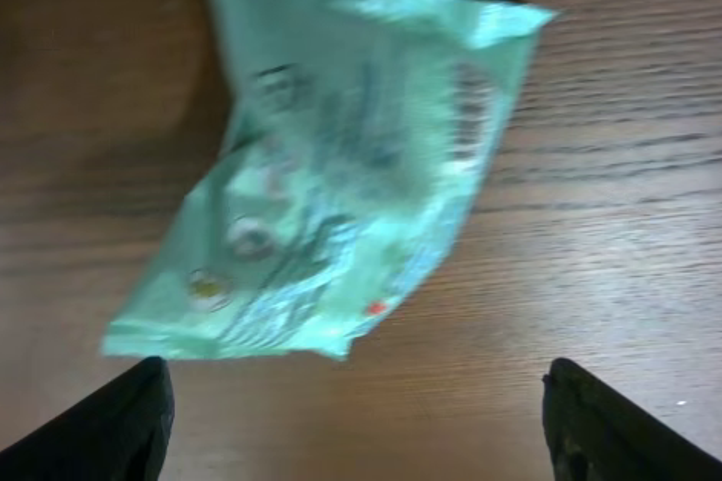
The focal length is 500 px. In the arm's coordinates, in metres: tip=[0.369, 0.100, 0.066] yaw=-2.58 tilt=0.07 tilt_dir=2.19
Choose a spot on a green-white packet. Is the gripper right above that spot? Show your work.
Green-white packet: at (377, 60)
Where the gripper would land: (351, 266)
Offset right in the picture ≈ 0.005 m
Offset up in the picture ≈ 0.050 m
Picture right, in the arm's axes = (cos(yaw), sin(yaw)) = (cos(-2.58), sin(-2.58)) = (-0.846, -0.533)
Picture up, in the arm's axes = (-sin(yaw), cos(yaw)) = (0.533, -0.846)
Move = offset right * picture right + offset up * picture up = 0.005 * (-0.846, -0.533) + 0.050 * (0.533, -0.846) = (0.022, -0.045) m
Goal = tip + move = (0.369, 0.100) + (0.022, -0.045) = (0.391, 0.055) m
Length of the move = sqrt(0.022^2 + (-0.045)^2) = 0.050 m
Lined up (within 0.02 m)? 0.050 >= 0.02, so no
